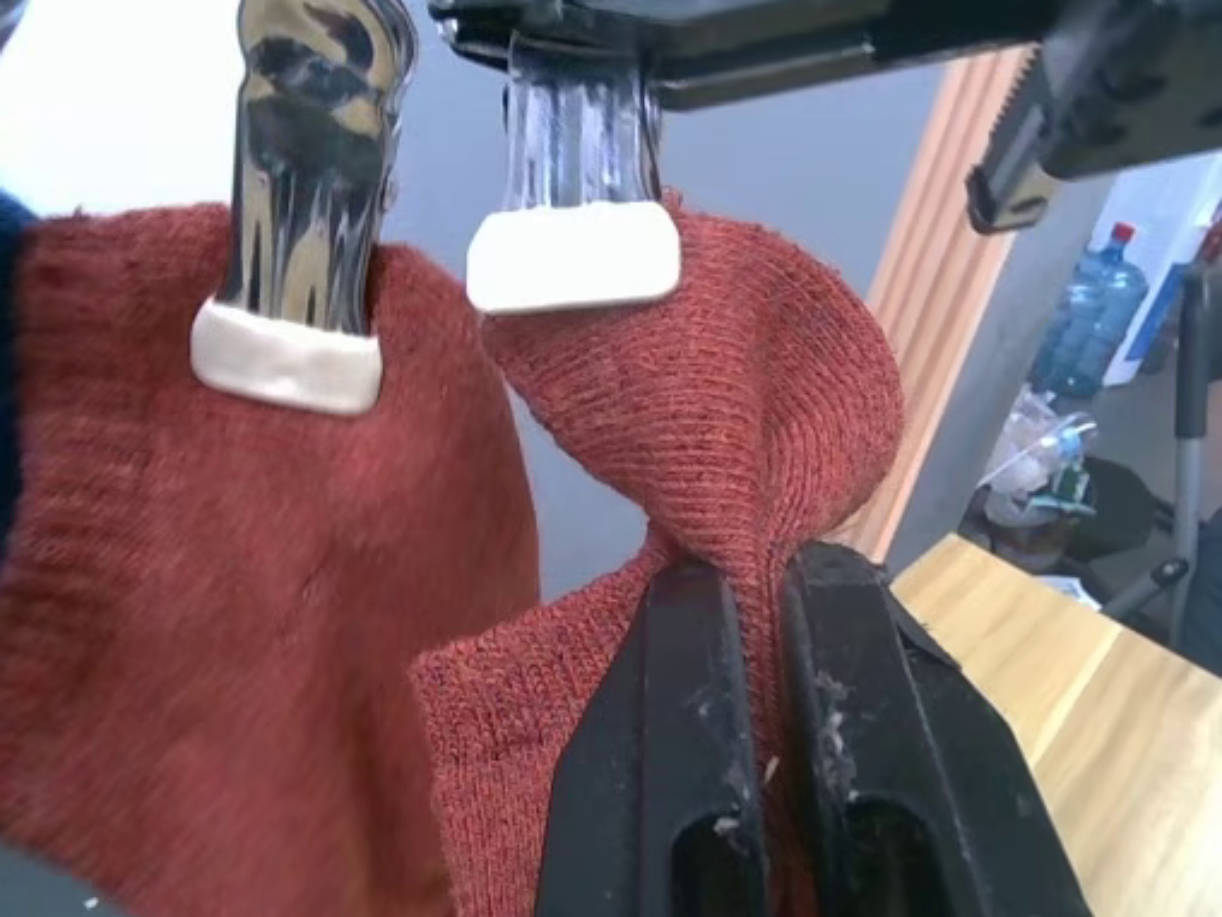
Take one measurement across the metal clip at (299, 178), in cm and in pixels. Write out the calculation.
Physical span ≈ 1.6 cm
Edges: (235, 171), (388, 188)
Span in the image = √((388 − 235)² + (188 − 171)²) = 154 px
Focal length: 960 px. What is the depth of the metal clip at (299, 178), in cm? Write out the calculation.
Distance = focal length × physical span ÷ span in the image = 960 × 1.6 ÷ 154 = 10.0 cm
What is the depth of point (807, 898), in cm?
7.3
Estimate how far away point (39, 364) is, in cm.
11.2
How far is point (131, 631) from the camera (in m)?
0.12
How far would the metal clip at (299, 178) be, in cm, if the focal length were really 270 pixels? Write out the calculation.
Distance = focal length × physical span ÷ span in the image = 270 × 1.6 ÷ 154 = 2.8 cm
